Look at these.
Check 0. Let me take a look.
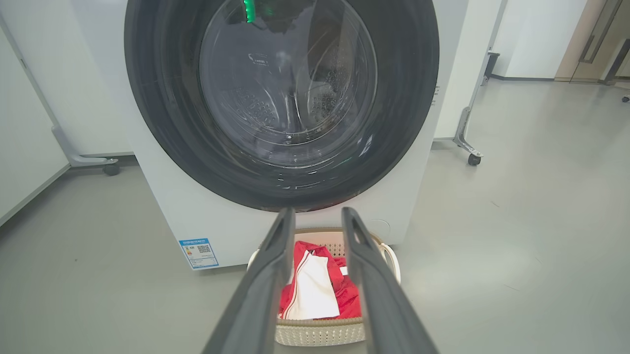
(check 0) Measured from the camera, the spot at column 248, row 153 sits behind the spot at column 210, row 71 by 2.4 inches.
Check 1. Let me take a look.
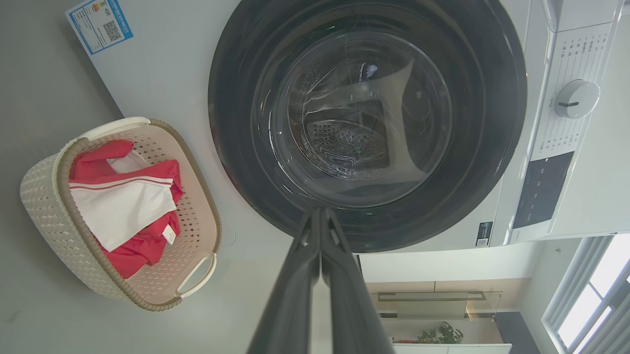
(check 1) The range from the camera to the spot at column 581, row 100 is 13.9 inches.
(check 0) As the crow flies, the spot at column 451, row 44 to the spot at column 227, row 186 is 18.9 inches.
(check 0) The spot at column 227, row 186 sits 18.7 inches from the camera.
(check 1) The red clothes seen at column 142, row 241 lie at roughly 13.0 inches from the camera.
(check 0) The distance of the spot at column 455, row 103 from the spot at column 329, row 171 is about 39.4 inches.
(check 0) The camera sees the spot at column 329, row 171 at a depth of 18.8 inches.
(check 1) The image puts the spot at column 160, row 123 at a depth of 15.3 inches.
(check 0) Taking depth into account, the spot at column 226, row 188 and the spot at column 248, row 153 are 3.3 inches apart.
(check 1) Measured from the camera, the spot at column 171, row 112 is 16.4 inches away.
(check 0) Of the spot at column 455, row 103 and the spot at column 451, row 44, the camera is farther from the spot at column 455, row 103.
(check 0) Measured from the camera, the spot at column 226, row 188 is 18.7 inches away.
